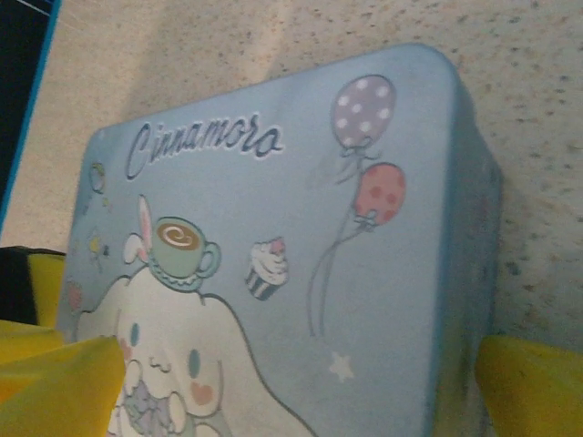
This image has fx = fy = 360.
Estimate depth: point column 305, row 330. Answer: 8.0 cm
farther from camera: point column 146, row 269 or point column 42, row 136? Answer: point column 42, row 136
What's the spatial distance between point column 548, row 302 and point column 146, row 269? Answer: 13.5 cm
